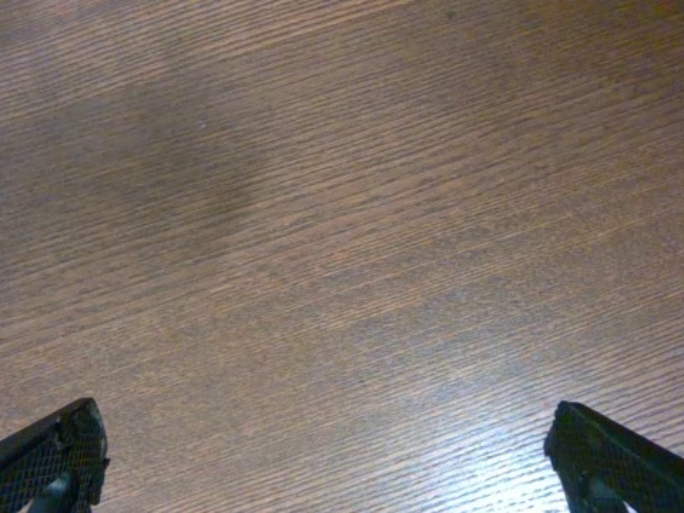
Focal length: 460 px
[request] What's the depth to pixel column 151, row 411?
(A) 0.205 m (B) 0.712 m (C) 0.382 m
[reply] (A) 0.205 m
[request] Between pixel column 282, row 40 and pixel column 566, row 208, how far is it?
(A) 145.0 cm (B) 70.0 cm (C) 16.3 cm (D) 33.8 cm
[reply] (C) 16.3 cm
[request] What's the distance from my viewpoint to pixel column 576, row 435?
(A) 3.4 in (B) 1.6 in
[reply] (A) 3.4 in
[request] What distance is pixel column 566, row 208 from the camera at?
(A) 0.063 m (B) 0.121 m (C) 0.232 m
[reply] (C) 0.232 m
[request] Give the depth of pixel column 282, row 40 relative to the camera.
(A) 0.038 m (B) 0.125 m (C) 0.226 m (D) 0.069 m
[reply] (C) 0.226 m
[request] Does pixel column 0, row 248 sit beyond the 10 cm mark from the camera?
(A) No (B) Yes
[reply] (B) Yes
